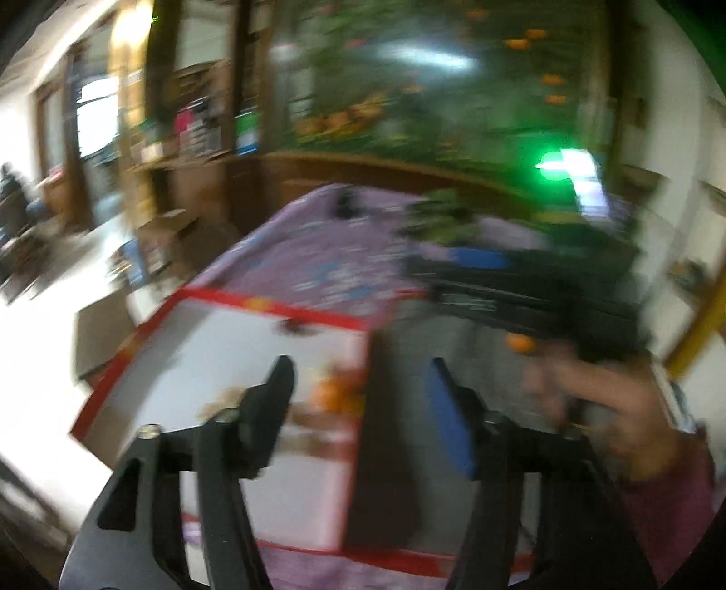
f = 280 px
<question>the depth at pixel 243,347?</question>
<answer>0.293 m</answer>
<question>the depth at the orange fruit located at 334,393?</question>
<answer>0.232 m</answer>
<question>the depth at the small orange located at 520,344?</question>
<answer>0.326 m</answer>
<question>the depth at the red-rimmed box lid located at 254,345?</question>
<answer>0.299 m</answer>
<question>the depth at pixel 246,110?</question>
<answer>1.158 m</answer>
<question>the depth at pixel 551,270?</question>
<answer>0.102 m</answer>
